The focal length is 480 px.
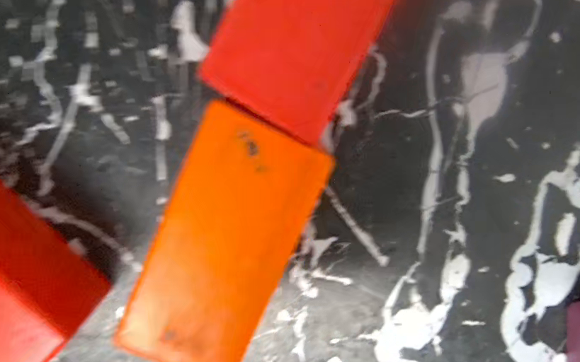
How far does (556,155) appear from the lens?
0.438 feet

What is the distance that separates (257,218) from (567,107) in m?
0.094

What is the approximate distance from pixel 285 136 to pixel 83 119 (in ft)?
0.208

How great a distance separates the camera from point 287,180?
0.350 feet

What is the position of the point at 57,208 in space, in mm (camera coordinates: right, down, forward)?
(-65, 7, 141)

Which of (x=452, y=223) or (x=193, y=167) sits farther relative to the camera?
(x=452, y=223)

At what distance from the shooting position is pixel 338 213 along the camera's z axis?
0.139 meters

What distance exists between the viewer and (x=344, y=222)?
139 mm

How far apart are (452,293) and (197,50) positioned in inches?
3.92

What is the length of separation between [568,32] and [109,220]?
13.9cm

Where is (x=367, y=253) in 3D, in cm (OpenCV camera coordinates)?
(2.4, 2.0, 14.1)

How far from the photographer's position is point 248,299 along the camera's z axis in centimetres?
11.2

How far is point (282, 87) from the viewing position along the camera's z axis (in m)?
0.103

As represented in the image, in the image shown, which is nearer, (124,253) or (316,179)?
(316,179)

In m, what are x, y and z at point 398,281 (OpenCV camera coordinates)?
(0.033, 0.029, 0.142)

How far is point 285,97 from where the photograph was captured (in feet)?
0.339

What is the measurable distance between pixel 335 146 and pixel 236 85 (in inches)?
1.62

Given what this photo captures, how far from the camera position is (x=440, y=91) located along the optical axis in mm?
131

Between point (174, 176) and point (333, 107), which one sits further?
point (174, 176)

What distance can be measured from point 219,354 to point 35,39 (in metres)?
0.090

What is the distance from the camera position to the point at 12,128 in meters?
0.137
